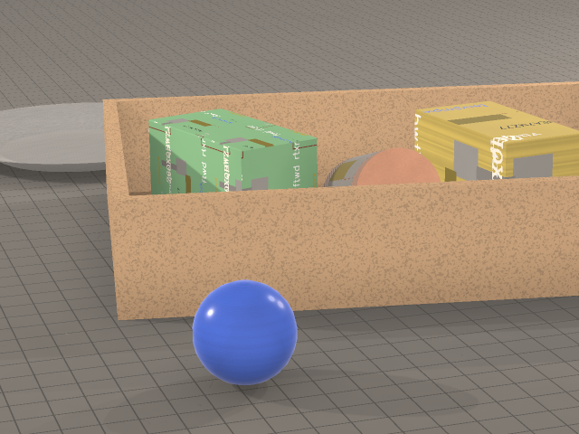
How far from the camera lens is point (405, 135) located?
128.9 cm

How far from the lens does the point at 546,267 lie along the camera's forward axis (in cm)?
102.2

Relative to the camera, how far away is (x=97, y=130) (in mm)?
1478

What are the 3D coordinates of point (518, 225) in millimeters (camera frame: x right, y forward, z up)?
(141, 1012, -5)

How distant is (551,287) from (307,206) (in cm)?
16.5

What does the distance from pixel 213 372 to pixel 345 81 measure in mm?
863

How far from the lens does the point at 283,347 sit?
0.87 m

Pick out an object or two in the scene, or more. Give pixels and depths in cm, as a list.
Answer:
- ball (244,333): 85.9 cm

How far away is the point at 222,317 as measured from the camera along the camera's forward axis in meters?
0.86

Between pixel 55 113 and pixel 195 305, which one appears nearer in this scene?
pixel 195 305

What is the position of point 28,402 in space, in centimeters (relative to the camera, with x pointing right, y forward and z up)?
(-13.8, 87.0, -9.8)

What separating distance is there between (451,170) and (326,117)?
5.76 inches

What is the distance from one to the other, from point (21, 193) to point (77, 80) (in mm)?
459

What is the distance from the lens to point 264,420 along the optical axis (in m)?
0.84

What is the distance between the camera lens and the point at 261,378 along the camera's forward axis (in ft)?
2.87

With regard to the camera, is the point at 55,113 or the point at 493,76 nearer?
the point at 55,113

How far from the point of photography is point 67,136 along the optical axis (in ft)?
4.79

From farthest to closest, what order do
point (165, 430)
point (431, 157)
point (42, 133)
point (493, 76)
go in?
point (493, 76), point (42, 133), point (431, 157), point (165, 430)
